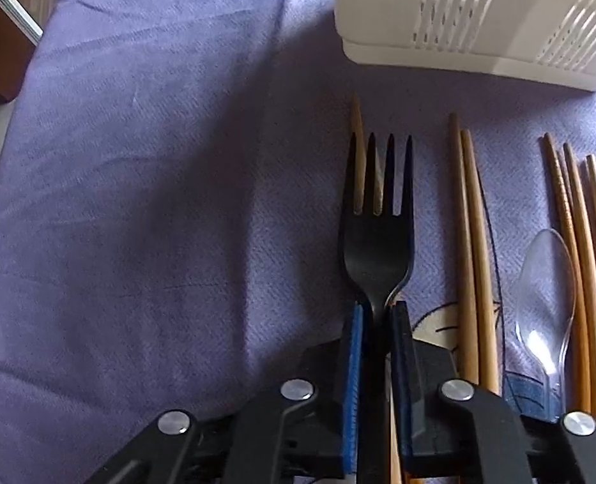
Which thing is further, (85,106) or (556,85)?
(85,106)

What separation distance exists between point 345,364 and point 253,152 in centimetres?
9.4

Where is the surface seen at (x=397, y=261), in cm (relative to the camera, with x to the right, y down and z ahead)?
(3.4, 0.7, 13.2)

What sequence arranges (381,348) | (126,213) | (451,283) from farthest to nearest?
(126,213), (451,283), (381,348)

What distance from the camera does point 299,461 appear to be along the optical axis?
7.1 centimetres

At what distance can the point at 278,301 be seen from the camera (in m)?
0.143

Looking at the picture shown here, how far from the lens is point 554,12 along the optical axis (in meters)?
0.096

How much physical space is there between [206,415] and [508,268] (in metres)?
0.129

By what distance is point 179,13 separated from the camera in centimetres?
17.6

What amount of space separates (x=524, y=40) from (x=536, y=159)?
5.1 centimetres

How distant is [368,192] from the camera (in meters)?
0.142

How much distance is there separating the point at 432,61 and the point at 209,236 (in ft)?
0.379

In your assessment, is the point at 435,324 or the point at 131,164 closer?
the point at 435,324

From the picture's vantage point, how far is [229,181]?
0.154m

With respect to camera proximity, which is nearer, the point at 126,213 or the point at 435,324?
the point at 435,324

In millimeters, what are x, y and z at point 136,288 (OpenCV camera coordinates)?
(-67, 19, 151)

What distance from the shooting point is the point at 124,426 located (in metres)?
0.142

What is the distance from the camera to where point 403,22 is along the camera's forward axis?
0.123m

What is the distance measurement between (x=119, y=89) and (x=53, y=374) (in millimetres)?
138

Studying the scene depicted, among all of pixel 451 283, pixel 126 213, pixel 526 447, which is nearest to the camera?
pixel 526 447

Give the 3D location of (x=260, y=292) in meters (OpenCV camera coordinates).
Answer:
(-0.014, 0.019, 0.144)

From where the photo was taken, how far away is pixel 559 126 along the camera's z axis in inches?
5.48

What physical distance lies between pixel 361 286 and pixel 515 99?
0.106 m
